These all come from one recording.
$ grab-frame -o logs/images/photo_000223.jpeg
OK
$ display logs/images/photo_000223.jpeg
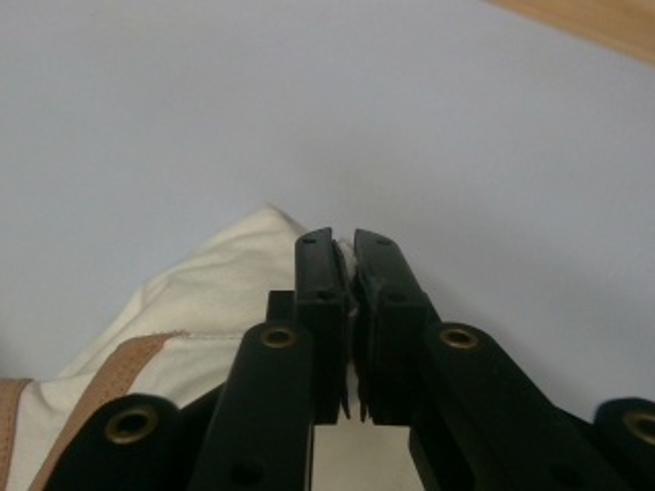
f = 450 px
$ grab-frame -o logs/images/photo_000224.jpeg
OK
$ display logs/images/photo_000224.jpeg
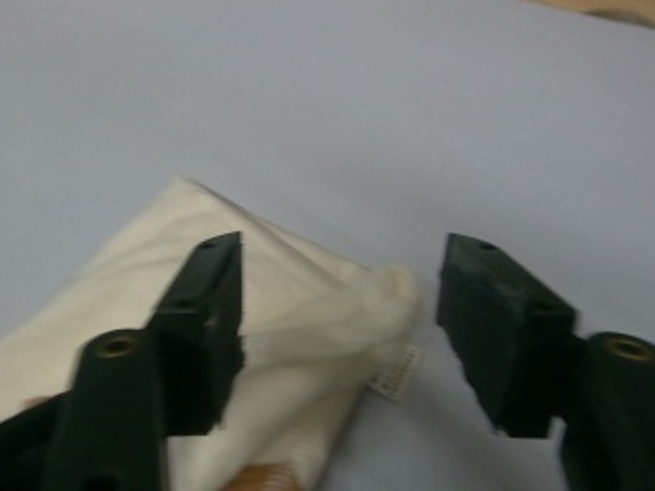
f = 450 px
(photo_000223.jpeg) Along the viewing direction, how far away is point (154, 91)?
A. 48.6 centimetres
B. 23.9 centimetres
B
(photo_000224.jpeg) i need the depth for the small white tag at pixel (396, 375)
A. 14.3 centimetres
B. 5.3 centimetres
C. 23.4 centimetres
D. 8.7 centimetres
A
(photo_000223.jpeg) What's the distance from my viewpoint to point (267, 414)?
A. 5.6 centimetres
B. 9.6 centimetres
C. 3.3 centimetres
A
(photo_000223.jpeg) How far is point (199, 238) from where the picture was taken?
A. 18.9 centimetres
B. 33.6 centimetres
A
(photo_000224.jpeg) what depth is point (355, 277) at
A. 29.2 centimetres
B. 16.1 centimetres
B
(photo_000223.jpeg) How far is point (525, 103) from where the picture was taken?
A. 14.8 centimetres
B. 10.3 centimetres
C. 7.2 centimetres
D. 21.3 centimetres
D
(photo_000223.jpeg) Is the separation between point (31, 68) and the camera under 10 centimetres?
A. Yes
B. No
B
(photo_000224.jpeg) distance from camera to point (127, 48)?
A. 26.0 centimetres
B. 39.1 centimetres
A
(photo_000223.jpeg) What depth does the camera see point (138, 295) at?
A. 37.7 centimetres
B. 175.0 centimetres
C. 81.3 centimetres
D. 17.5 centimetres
D
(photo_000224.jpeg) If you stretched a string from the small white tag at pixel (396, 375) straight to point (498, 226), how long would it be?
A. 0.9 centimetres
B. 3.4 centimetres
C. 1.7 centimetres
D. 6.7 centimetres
D
